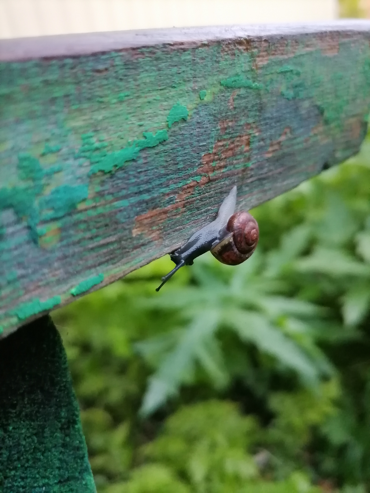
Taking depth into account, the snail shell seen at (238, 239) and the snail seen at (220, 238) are 0.6 cm apart.
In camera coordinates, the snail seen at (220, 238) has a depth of 21.4 cm.
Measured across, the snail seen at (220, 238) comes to 1.6 cm.
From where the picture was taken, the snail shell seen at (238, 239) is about 21.4 cm away.
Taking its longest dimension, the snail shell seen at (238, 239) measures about 1.8 cm.
